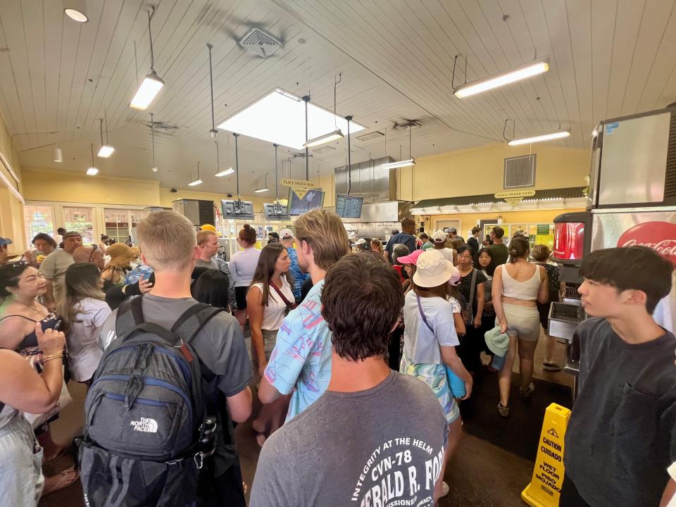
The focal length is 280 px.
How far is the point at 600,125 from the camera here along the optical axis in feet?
6.85

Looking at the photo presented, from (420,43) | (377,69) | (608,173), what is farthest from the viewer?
(377,69)

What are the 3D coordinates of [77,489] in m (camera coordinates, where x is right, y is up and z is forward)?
(-1.89, -1.71, 2.01)

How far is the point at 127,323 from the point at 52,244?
5.72 m

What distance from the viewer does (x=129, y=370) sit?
896mm

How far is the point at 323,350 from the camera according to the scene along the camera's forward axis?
114cm

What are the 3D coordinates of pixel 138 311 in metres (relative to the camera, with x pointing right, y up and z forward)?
(-0.75, -0.22, 1.04)

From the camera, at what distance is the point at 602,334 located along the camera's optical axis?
124 cm

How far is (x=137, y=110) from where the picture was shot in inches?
274

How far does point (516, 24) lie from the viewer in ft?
11.0

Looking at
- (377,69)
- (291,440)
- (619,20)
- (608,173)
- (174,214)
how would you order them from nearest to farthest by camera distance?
(291,440), (174,214), (608,173), (619,20), (377,69)

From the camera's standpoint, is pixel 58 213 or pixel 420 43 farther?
pixel 58 213

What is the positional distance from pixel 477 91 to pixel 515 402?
4200 millimetres

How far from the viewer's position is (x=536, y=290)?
273 centimetres

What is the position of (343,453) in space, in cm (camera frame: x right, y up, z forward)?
(1, -41, 57)

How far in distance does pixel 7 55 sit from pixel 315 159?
9801mm

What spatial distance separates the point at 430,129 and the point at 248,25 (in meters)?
6.39

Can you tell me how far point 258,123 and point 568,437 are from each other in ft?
30.1

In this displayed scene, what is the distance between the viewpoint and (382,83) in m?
5.86

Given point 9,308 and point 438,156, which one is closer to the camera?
point 9,308

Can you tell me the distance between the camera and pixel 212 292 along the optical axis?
2049 millimetres

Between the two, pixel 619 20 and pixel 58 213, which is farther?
pixel 58 213

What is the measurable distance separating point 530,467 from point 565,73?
5105mm
